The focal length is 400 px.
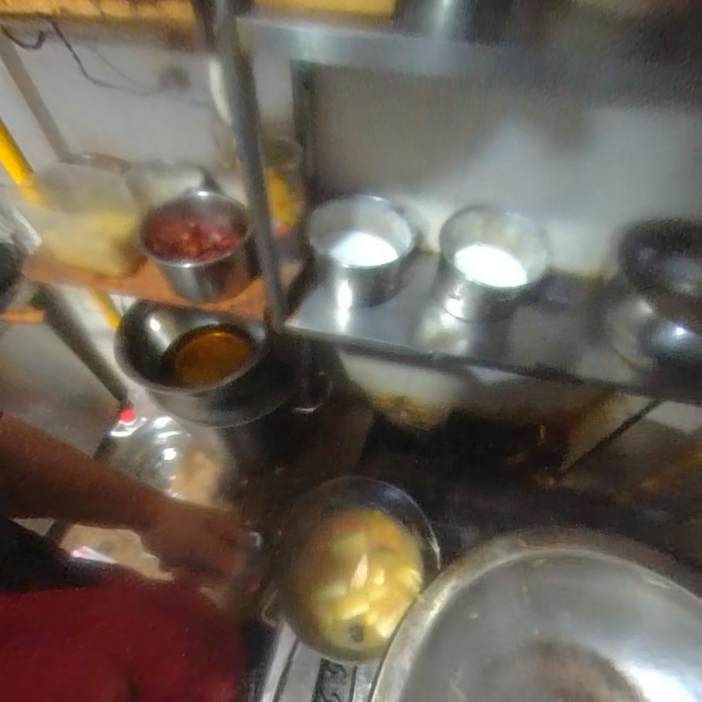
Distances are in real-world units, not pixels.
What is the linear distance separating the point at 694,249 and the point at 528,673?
2.242 ft

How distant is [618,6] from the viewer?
382 mm

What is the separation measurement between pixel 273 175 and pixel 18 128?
1.718 ft

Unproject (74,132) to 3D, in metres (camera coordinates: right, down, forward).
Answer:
(-0.493, -0.390, 0.730)

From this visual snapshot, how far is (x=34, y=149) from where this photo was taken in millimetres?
779

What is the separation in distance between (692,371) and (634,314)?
13.1cm

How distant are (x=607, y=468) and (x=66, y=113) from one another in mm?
1426

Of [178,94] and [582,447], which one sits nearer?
[178,94]

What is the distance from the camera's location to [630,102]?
518 mm

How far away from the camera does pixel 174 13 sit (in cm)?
35.7

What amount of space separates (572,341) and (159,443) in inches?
44.96

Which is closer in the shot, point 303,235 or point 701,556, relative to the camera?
point 303,235

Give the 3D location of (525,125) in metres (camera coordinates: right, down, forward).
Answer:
(0.248, -0.320, 0.573)

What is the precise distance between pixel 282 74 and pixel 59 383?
45.37 inches

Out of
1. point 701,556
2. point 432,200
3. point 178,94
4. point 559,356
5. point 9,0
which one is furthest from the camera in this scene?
point 701,556

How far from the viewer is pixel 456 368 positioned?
1.058 m

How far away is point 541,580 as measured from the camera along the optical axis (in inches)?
21.30

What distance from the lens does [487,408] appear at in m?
1.183

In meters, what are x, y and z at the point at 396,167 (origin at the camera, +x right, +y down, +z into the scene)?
(0.087, -0.347, 0.765)

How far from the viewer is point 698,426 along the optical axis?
88.1cm

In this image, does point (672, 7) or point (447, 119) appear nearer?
point (672, 7)

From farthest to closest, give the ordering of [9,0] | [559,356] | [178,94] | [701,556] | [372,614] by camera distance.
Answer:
[701,556], [559,356], [178,94], [372,614], [9,0]

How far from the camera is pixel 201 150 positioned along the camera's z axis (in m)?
0.658
